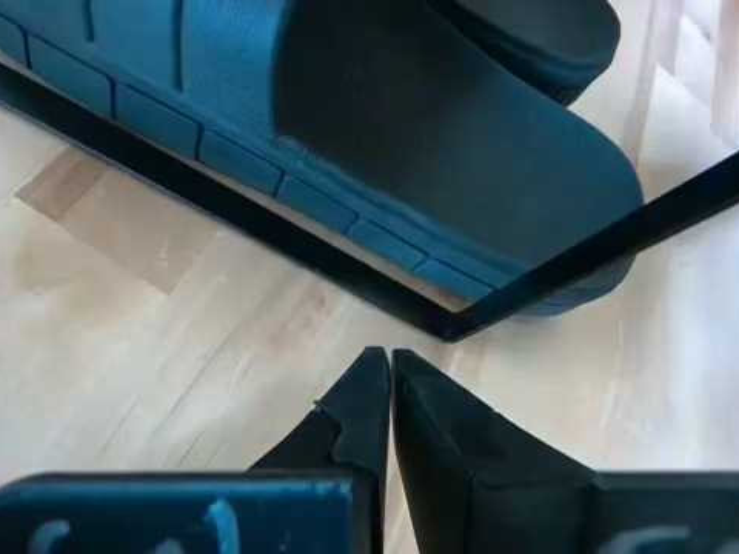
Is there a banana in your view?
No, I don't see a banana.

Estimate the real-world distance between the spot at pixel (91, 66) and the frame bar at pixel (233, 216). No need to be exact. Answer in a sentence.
The direct distance between the spot at pixel (91, 66) and the frame bar at pixel (233, 216) works out to 49 mm.

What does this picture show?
It shows blue slide sandals on a light wooden surface, with a thin black bar around them and the dark jaws of my gripper in front.

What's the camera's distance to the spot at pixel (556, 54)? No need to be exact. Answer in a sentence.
The spot at pixel (556, 54) lies at roughly 178 mm from the camera.

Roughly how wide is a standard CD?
About 12 centimetres.

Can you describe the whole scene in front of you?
I'm looking at a pale wooden surface with a dark blue slide sandal lying across the upper part of the view and part of another behind it. A thin black bar bends to a corner near the sandal. My dark gripper jaws point in from the bottom edge, with some pale markings on them.

